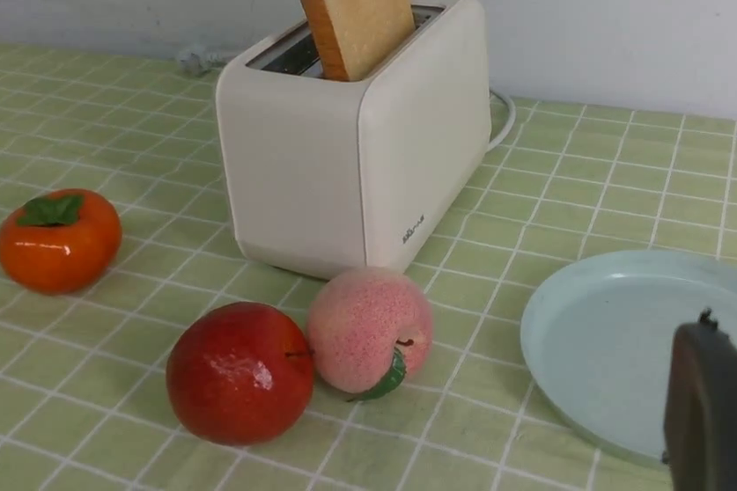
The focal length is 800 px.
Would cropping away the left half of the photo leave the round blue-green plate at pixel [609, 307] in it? yes
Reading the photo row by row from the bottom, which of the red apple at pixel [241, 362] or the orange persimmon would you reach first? the red apple
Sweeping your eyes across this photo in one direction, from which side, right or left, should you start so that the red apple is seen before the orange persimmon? right
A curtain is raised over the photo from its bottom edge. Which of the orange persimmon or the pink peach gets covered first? the pink peach
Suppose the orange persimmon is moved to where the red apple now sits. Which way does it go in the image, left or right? right
